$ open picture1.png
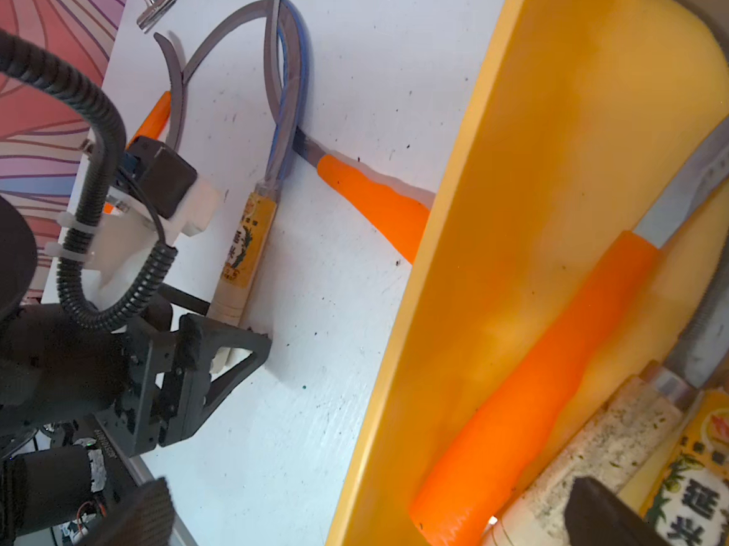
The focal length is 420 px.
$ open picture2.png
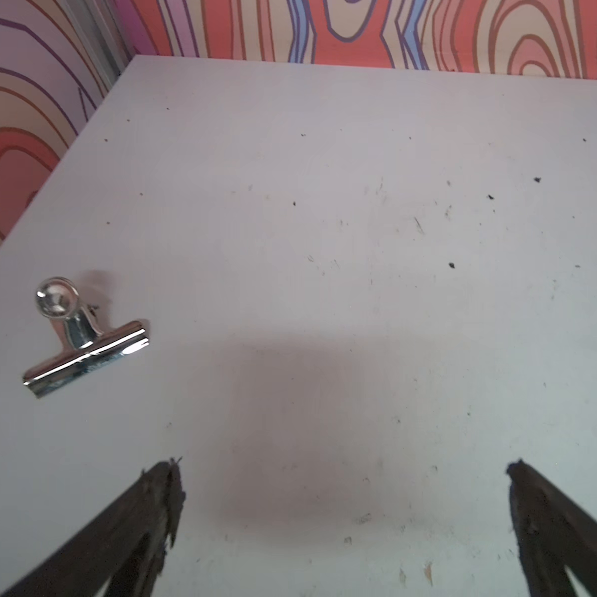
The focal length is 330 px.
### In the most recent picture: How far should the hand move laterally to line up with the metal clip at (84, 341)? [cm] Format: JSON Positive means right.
{"right_cm": -14.7}

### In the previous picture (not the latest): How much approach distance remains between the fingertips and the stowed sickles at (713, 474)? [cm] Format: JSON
{"estimate_cm": 2.9}

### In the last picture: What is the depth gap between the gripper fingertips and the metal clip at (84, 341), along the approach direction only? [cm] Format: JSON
{"estimate_cm": 10.1}

